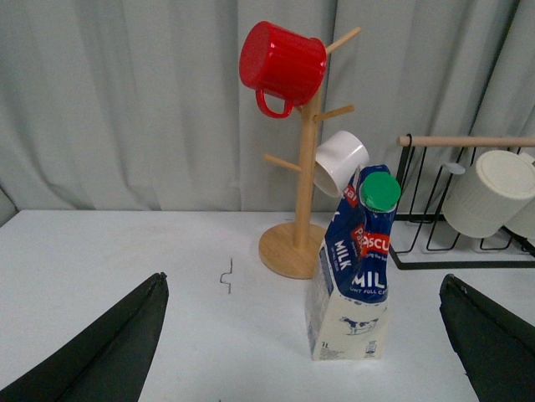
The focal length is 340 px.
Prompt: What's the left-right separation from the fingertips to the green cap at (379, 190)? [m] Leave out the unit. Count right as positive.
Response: 0.078

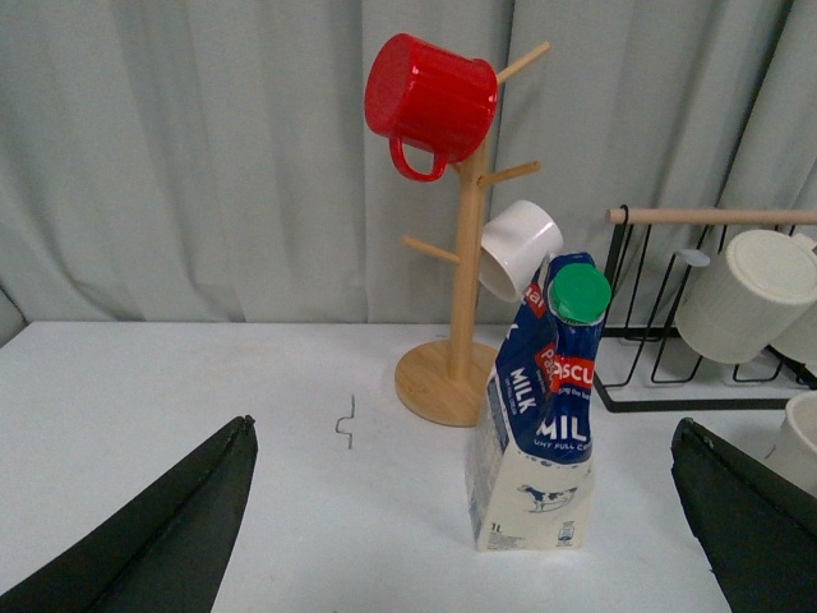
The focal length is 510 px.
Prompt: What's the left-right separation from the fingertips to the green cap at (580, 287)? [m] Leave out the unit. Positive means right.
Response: 0.078

